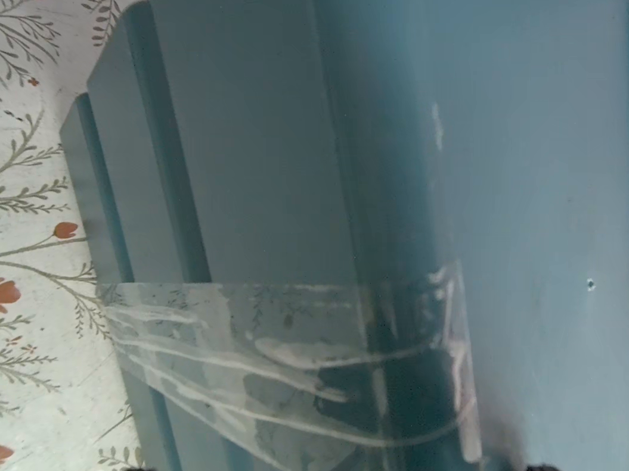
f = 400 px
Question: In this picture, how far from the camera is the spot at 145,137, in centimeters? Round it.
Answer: about 12 cm

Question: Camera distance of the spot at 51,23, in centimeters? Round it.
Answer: about 23 cm

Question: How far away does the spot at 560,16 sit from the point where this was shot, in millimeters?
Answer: about 109 mm

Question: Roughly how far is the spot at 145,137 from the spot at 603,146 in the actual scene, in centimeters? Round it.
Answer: about 15 cm

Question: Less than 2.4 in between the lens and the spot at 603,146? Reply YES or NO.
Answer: NO

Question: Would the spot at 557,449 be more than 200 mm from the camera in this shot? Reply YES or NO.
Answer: NO

